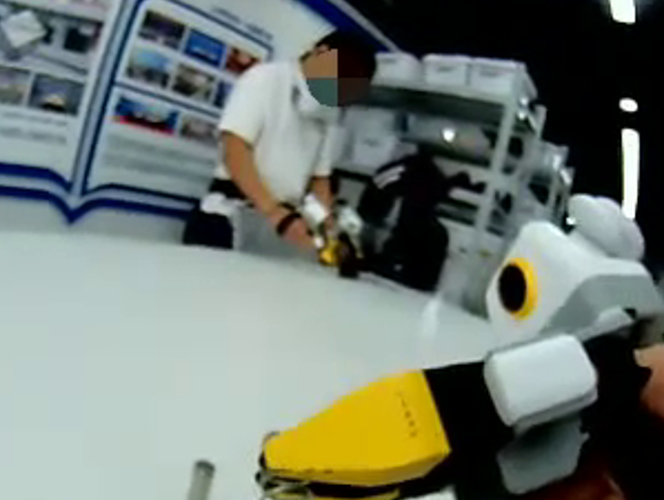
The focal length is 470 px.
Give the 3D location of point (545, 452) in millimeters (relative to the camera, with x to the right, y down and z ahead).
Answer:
(66, 57, 122)

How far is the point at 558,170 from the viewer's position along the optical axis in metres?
3.372

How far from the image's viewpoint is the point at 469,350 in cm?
101.0

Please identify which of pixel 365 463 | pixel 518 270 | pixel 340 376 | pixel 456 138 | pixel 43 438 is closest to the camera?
pixel 365 463

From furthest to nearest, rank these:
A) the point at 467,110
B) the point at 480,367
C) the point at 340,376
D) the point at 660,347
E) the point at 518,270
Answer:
1. the point at 467,110
2. the point at 340,376
3. the point at 518,270
4. the point at 660,347
5. the point at 480,367

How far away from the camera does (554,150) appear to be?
11.156 ft

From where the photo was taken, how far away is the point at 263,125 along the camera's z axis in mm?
1555

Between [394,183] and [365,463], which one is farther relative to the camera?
[394,183]

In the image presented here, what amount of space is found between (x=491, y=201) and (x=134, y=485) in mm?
2206

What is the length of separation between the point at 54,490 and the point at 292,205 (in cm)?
147.0

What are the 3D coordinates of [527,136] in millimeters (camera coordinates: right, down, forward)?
(1220, -741, 2721)

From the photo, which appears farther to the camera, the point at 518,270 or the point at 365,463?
the point at 518,270

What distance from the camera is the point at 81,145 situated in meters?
2.035

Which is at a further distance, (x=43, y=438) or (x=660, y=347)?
(x=43, y=438)

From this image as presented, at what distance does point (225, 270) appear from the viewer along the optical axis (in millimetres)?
1096

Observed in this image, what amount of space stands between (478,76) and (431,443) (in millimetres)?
2667

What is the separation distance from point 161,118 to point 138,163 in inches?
10.59

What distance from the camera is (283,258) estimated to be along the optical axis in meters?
1.579

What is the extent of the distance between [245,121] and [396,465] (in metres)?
1.501

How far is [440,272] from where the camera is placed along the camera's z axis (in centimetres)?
256.5

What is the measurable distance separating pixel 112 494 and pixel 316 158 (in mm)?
1566

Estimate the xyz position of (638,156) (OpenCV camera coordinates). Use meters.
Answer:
(3.274, -1.140, 4.217)

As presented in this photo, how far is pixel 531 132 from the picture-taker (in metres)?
2.630
